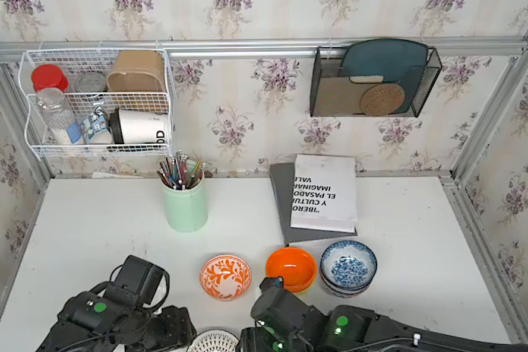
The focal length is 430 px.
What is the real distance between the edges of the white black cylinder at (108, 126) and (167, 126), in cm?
12.4
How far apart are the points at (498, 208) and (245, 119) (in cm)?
69.0
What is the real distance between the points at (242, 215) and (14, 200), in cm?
59.0
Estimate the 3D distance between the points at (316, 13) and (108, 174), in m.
0.702
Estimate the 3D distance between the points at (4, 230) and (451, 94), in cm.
116.5
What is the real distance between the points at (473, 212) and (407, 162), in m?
0.225
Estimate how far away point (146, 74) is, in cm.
90.0
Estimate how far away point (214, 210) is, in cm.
115.3
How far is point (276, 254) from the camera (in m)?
0.973
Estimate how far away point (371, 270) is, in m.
0.942
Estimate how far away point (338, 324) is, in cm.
57.0
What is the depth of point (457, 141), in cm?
119.8
